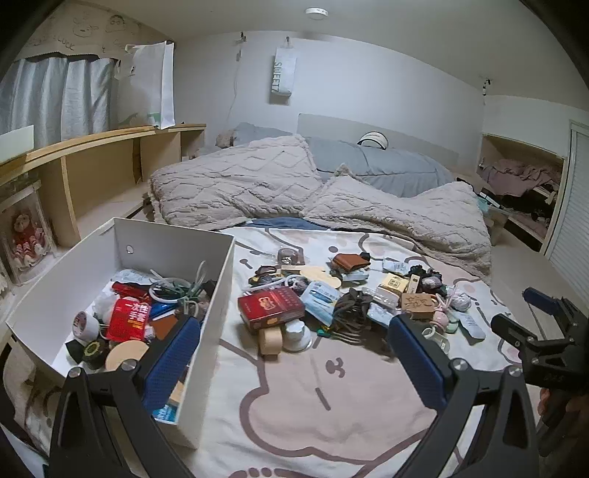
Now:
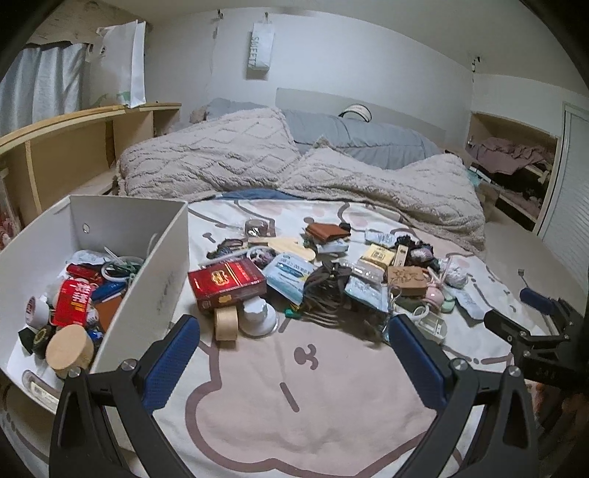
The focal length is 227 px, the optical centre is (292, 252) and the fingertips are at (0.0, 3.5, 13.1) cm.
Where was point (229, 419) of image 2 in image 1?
[276, 417]
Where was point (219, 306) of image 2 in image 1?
[266, 326]
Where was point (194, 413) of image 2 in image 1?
[247, 413]
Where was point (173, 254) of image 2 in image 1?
[225, 282]
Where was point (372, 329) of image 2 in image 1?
[388, 346]
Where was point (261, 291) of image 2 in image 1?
[300, 315]
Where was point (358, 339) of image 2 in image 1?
[377, 354]
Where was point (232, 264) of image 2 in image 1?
[275, 291]
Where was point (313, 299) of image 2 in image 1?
[341, 322]
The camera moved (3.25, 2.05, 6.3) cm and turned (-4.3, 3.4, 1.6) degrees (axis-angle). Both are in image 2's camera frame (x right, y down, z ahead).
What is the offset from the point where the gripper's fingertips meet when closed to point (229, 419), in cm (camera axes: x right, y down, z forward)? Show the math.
Same point in image 1: (276, 417)
Lens distortion: too large to triangulate
Estimated depth ~ 16.6 cm
Right of the camera ~ -5.9 cm
Down from the camera ~ 15.9 cm
Offset = (right, down, depth) - fingertips = (-5.9, 15.9, 16.6) - (0.0, 3.5, 13.1) = (-5.9, 12.4, 3.5) cm
Would closing now pinch that exact spot? no
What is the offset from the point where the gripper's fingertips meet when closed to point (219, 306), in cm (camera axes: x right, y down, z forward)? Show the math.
Same point in image 1: (266, 326)
Lens distortion: too large to triangulate
Estimated depth ~ 24.6 cm
Right of the camera ~ -8.4 cm
Down from the camera ~ 6.2 cm
Offset = (right, down, depth) - fingertips = (-8.4, 6.2, 24.6) - (0.0, 3.5, 13.1) = (-8.4, 2.7, 11.5) cm
Would closing now pinch that exact spot? no
